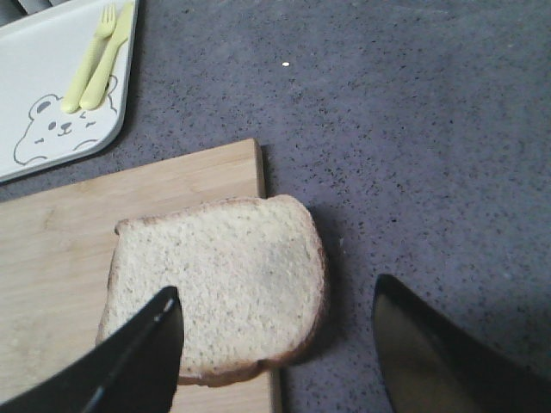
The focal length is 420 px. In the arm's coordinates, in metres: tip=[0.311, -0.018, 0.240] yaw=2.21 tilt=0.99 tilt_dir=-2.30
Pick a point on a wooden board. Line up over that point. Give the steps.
Wooden board: at (58, 238)
Going straight down, the gripper lands at: (362, 396)
Offset right in the picture ≈ -0.211 m
Offset up in the picture ≈ 0.119 m
Picture right, in the arm's axes = (cos(yaw), sin(yaw)) = (cos(2.21), sin(2.21)) = (-0.597, 0.803)
Picture up, in the arm's axes = (-sin(yaw), cos(yaw)) = (-0.803, -0.597)
Move = offset right × picture right + offset up × picture up = -0.211 × (-0.597, 0.803) + 0.119 × (-0.803, -0.597) = (0.030, -0.240) m
Goal = tip + move = (0.311, -0.018) + (0.030, -0.240) = (0.341, -0.258) m
Length of the move = √(0.030² + (-0.240)²) = 0.242 m
Lined up before the move (within 0.02 m)? 0.242 ≥ 0.02, so no
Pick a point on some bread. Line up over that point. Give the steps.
Bread: at (244, 258)
Going straight down, the gripper lands at: (362, 396)
Offset right in the picture ≈ -0.054 m
Offset up in the picture ≈ 0.071 m
Picture right, in the arm's axes = (cos(yaw), sin(yaw)) = (cos(2.21), sin(2.21)) = (-0.597, 0.803)
Picture up, in the arm's axes = (-sin(yaw), cos(yaw)) = (-0.803, -0.597)
Move = offset right × picture right + offset up × picture up = -0.054 × (-0.597, 0.803) + 0.071 × (-0.803, -0.597) = (-0.025, -0.086) m
Goal = tip + move = (0.311, -0.018) + (-0.025, -0.086) = (0.286, -0.104) m
Length of the move = √((-0.025)² + (-0.086)²) = 0.090 m
Lined up before the move (within 0.02 m)? 0.090 ≥ 0.02, so no
